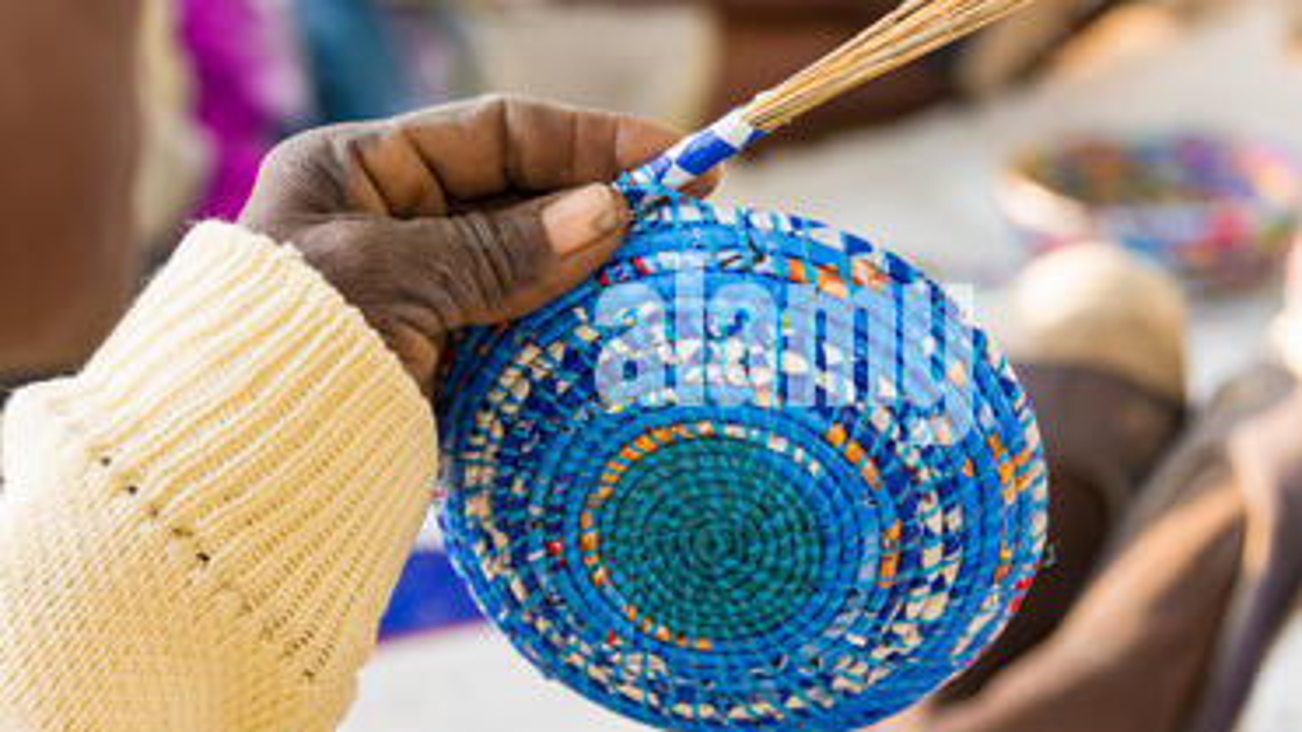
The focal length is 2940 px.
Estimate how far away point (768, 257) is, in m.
0.762
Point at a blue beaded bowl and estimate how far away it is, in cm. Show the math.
Location: (740, 481)
Edges: (446, 446), (1041, 516)
Size in the image = sqrt((1041 - 446)**2 + (516 - 446)**2) = 599 px
Physical size ~ 16.0 cm
Depth = focal length * physical size / size in the image = 2940 * 16.0 / 599 = 78.5 cm
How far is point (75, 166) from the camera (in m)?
1.096
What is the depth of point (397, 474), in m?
0.769
